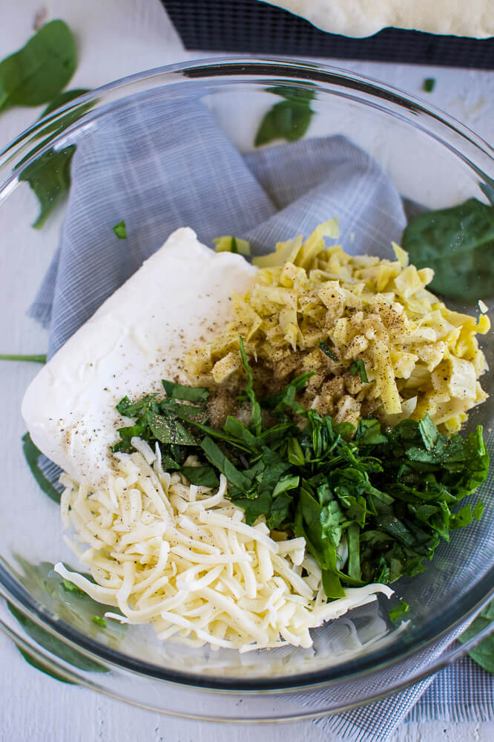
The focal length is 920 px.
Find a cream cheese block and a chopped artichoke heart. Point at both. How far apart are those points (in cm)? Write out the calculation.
Cream cheese block: at (130, 352), depth: about 37.9 cm
Chopped artichoke heart: at (352, 330), depth: about 36.3 cm
Offset across the image: about 9.0 cm
Depth offset = 37.9 - 36.3 = 1.6 cm
Distance = sqrt(offset across the image^2 + depth offset^2) = sqrt(9.0^2 + 1.6^2) = 9.1 cm
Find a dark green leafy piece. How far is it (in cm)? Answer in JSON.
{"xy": [251, 393], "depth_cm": 37.1}
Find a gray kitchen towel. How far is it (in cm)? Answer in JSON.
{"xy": [216, 203], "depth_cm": 43.0}
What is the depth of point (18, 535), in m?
0.400
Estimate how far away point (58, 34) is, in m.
0.462
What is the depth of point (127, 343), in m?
0.378
